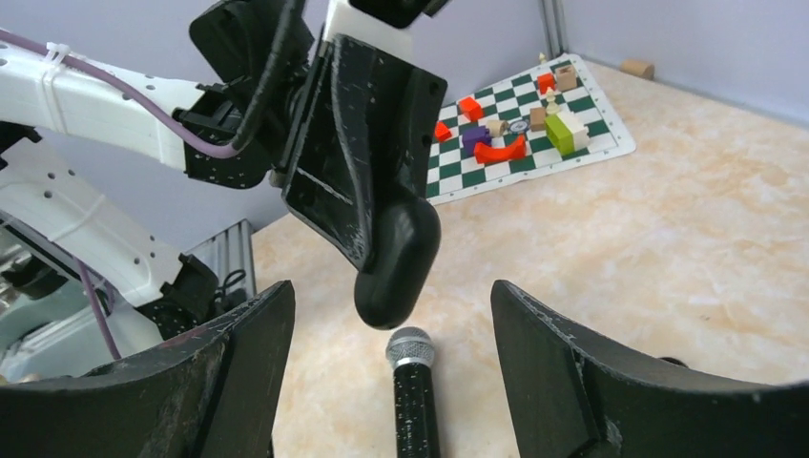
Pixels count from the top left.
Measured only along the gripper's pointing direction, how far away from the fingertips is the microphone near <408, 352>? 9.4 centimeters
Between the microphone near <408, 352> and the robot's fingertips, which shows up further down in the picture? the microphone near <408, 352>
